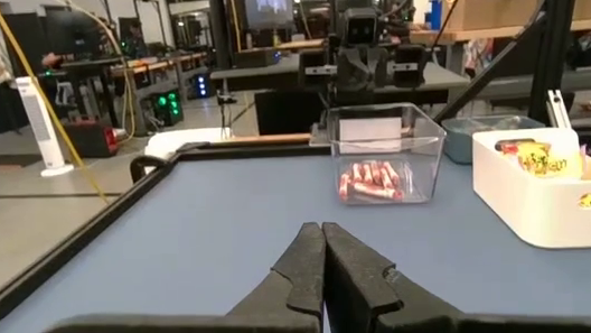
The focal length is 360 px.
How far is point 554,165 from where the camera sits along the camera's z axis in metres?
0.47

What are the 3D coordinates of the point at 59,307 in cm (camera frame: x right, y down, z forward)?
(-24.7, 14.8, 36.5)

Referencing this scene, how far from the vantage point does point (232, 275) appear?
0.40 m

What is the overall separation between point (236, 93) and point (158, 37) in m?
4.30

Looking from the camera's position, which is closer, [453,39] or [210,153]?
[210,153]

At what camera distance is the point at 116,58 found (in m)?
4.02

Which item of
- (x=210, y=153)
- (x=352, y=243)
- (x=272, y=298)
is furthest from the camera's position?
(x=210, y=153)

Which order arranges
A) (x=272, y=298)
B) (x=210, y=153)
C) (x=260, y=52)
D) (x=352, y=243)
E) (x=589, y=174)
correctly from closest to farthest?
(x=272, y=298) → (x=352, y=243) → (x=589, y=174) → (x=210, y=153) → (x=260, y=52)

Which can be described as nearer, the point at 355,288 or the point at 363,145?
the point at 355,288

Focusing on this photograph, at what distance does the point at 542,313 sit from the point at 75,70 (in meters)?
4.42

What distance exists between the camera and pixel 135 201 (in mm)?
613

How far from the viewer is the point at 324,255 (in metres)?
0.08

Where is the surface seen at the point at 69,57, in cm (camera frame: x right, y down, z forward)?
(-238.1, -114.3, 379.9)

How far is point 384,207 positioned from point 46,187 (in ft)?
11.75

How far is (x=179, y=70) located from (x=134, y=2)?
947 mm

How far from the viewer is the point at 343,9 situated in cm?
59.9

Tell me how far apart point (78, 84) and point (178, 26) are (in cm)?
162.0

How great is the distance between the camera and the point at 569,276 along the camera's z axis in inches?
13.75

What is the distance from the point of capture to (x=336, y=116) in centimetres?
70.8

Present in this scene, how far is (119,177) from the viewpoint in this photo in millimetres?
3309

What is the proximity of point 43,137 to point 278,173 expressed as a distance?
12.650 ft

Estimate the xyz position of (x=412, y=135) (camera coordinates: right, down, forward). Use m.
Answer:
(0.207, -0.055, 0.652)

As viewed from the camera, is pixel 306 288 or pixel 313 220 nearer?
pixel 306 288
